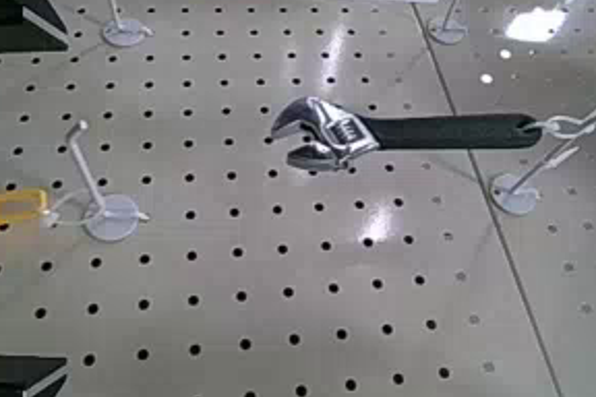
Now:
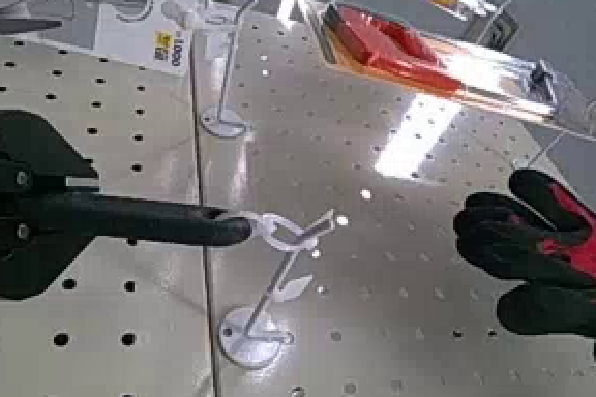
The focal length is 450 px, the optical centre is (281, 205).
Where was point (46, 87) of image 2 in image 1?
[313, 24]
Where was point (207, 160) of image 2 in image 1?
[443, 65]
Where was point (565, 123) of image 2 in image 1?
out of view
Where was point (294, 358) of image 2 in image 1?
[545, 207]
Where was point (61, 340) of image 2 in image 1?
[396, 202]
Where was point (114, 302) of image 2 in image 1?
[419, 177]
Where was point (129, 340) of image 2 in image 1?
[434, 200]
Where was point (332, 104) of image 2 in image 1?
out of view
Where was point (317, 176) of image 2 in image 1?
[531, 67]
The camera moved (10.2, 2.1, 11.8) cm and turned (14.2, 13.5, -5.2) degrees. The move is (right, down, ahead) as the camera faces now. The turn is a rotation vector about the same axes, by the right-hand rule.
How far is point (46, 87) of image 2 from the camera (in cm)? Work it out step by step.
Same point in image 1: (313, 24)
Lens distortion: small
Without the rotation = (313, 24) rotated by (-14.2, -13.5, 5.2) degrees = (218, 142)
Disparity in x = 218 - 46 = 172 px
Pixels from centre = 218 - 281 = -63 px
Depth = (focal length * move right - pixels from centre * move ahead) / disparity = (450 * 10.2 - (-63) * 11.8) / 172 = (4590 - (-743.4)) / 172 = 5333.4 / 172 = 31.0 cm
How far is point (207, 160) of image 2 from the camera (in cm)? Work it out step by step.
Same point in image 1: (443, 65)
Lens distortion: small
Without the rotation = (443, 65) rotated by (-14.2, -13.5, 5.2) degrees = (332, 194)
Disparity in x = 332 - 207 = 125 px
Pixels from centre = 332 - 281 = 51 px
Depth = (focal length * move right - pixels from centre * move ahead) / disparity = (450 * 10.2 - 51 * 11.8) / 125 = (4590 - 601.8) / 125 = 3988.2 / 125 = 31.9 cm
